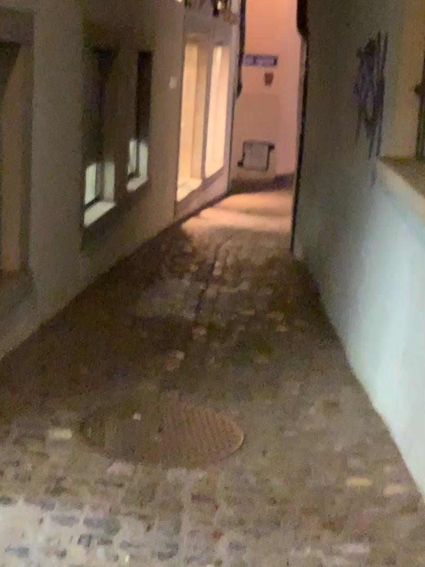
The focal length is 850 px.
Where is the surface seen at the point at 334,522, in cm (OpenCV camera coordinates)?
(41, 79, 292)

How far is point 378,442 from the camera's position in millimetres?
3599

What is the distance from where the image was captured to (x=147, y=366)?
4.55 meters

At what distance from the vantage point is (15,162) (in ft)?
14.4

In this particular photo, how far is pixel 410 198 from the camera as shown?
330 centimetres

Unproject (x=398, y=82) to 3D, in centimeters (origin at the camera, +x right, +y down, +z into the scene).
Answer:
(87, -93, 389)

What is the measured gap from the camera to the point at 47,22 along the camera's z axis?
14.6 feet

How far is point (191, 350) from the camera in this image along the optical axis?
4.89 meters

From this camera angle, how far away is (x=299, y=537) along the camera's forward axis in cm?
281

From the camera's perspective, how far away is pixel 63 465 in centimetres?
324

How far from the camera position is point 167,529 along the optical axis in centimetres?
283

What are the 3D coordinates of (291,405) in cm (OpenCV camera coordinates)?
(37, 57, 405)
